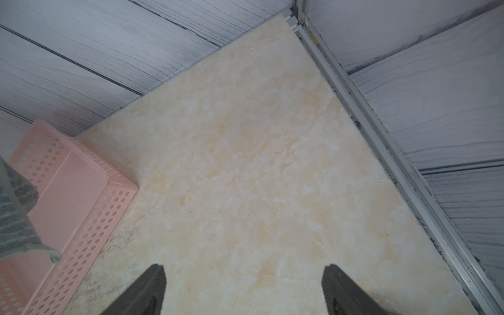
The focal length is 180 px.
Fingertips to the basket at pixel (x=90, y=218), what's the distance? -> 36.0 centimeters
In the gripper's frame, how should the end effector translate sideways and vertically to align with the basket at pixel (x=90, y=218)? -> left by 28.5 centimeters, down by 13.3 centimeters
